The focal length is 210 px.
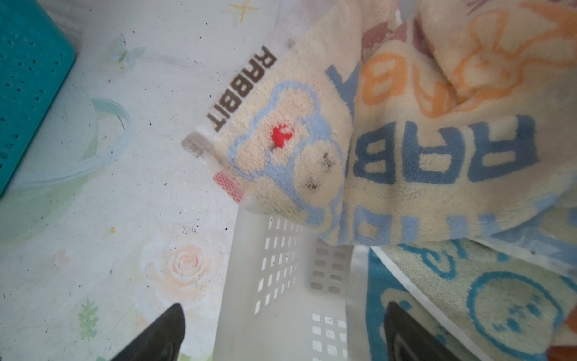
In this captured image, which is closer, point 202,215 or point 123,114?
point 202,215

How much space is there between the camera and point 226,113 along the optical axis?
107 millimetres

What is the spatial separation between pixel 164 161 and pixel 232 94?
0.158m

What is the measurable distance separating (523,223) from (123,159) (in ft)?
1.085

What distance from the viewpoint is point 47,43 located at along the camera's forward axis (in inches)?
8.80

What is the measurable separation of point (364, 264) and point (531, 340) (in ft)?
0.328

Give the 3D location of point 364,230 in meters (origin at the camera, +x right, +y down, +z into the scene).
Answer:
(0.052, 0.032, 0.145)

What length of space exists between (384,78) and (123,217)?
27.2 centimetres

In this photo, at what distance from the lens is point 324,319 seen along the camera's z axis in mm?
187

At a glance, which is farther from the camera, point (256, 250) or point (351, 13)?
point (351, 13)

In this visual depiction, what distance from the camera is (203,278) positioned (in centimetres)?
20.0

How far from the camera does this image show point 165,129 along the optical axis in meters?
0.231

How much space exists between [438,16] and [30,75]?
14.90 inches

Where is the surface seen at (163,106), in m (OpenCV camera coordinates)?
(-0.137, -0.075, 0.236)

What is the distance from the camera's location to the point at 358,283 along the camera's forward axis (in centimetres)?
16.5

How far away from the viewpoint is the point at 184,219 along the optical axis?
0.694ft

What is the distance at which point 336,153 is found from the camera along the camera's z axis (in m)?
0.113

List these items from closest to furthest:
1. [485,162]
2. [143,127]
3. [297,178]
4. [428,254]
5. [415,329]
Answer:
[415,329] → [297,178] → [485,162] → [428,254] → [143,127]

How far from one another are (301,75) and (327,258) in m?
0.149

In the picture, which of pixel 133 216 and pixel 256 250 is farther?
pixel 133 216

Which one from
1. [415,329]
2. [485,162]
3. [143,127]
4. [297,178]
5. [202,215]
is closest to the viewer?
[415,329]

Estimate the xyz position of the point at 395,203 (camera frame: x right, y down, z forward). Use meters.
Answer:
(0.070, 0.015, 0.140)

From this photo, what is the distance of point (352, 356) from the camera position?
0.130m
